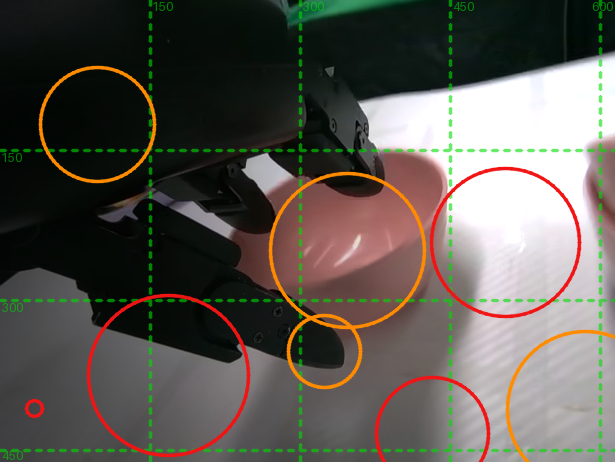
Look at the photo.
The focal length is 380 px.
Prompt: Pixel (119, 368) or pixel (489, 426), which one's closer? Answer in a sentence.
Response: Pixel (489, 426) is closer.

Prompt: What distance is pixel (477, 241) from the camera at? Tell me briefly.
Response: Roughly 21.5 centimeters from the viewpoint.

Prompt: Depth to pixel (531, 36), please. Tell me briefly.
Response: Estimated at 55.0 centimeters.

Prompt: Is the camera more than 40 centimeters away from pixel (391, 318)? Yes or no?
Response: no

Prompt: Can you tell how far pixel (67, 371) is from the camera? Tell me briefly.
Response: Somewhere near 27.0 centimeters.

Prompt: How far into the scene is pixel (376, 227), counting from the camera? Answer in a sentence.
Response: It's 24.9 centimeters away.

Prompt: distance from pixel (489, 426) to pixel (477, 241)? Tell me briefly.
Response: 10.7 centimeters

